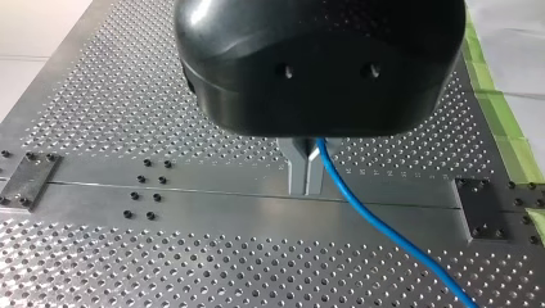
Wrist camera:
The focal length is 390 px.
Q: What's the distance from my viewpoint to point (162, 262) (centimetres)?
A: 47.3 cm.
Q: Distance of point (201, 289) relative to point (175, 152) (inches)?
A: 8.8 in.
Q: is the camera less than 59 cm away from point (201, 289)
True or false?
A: True.
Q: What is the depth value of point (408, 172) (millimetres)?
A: 574 mm.
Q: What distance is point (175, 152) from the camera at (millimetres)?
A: 592 mm.
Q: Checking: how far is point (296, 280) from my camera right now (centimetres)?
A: 46.1 cm.
